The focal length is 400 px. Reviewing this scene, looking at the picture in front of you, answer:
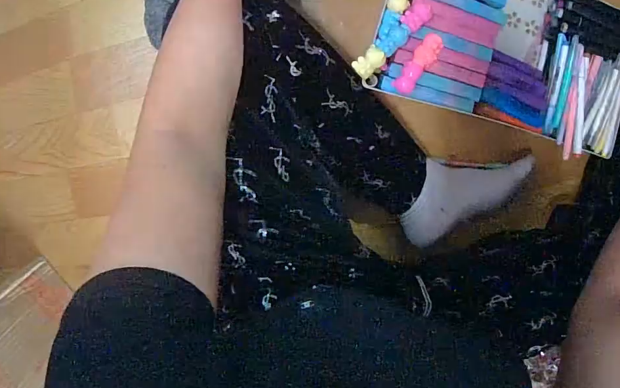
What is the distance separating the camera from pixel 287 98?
39.9 centimetres

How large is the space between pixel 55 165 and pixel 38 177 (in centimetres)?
5.5

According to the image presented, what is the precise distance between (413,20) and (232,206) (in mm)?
289

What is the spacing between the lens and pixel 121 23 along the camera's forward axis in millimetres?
529

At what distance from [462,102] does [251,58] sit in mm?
266

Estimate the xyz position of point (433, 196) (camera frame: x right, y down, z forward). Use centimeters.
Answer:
(16.1, 0.6, 51.1)

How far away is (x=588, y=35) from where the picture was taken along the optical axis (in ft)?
1.42

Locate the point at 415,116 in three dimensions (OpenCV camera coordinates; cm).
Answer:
(14.6, -10.6, 53.6)

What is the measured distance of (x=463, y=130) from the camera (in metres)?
0.55

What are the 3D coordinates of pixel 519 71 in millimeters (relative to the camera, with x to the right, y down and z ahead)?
(278, -156, 466)

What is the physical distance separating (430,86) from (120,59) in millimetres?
447

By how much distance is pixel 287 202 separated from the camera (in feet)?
1.40

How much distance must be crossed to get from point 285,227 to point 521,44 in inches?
16.66

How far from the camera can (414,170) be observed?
502 millimetres

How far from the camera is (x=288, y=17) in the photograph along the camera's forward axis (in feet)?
1.30

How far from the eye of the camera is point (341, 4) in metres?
0.49

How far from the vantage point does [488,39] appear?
0.47m
